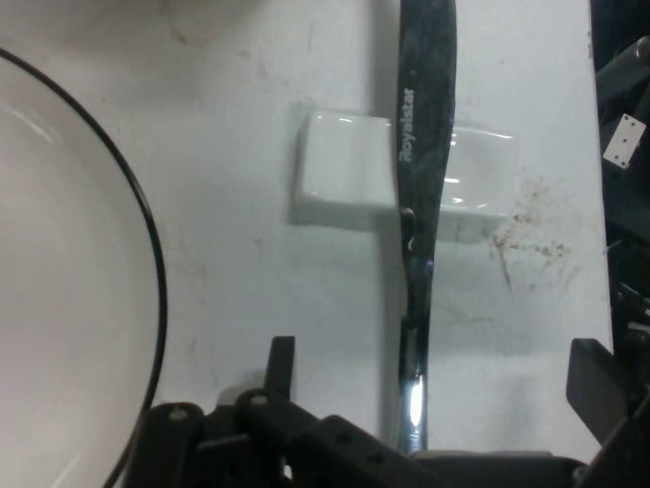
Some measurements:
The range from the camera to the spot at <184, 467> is 105 mm.
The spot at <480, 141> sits 202 mm from the camera.
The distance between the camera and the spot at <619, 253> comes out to 541 mm.
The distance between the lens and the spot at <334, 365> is 210 mm.
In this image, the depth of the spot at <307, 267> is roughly 212 mm.
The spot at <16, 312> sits 203 mm from the camera.
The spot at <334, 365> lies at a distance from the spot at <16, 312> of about 106 mm.
